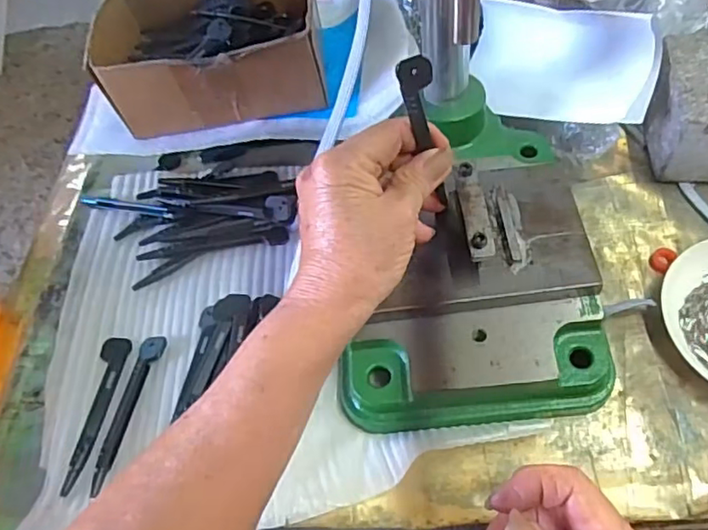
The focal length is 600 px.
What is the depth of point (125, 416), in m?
0.358
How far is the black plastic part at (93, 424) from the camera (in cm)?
35.8
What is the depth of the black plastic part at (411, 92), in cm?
31.2
